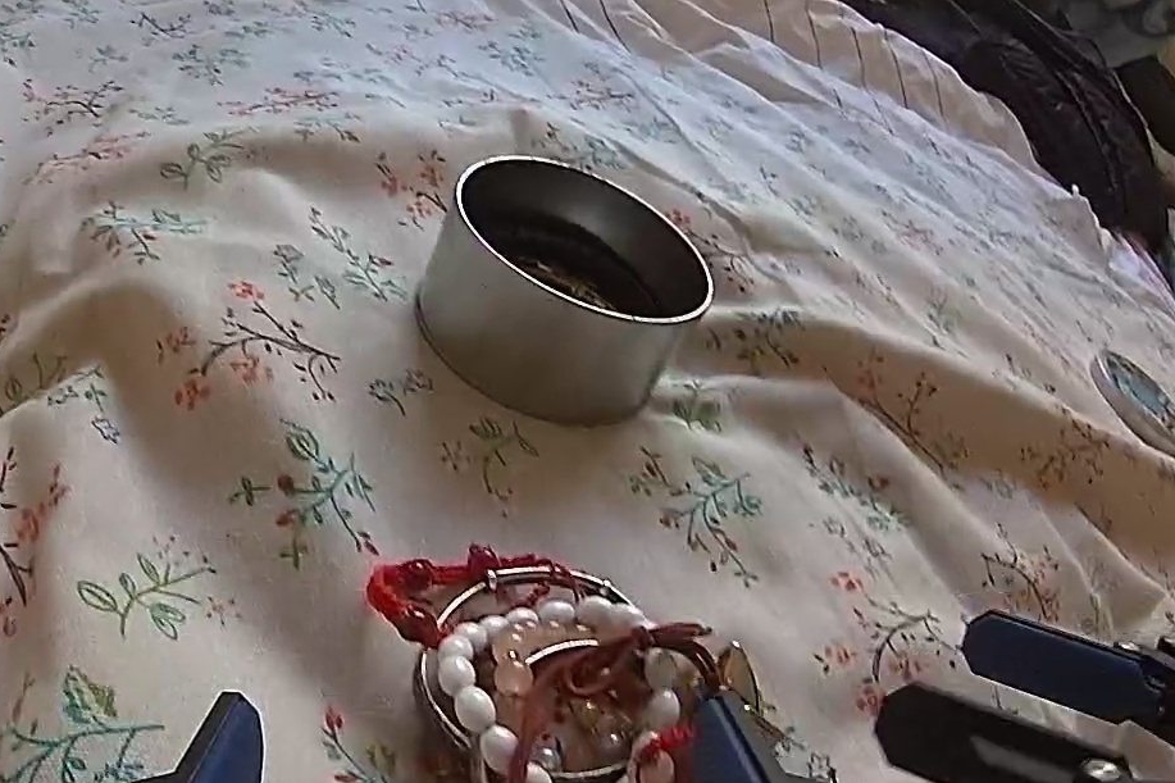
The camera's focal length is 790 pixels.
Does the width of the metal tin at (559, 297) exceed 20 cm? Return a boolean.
False
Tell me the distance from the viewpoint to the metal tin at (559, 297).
23.6 cm.
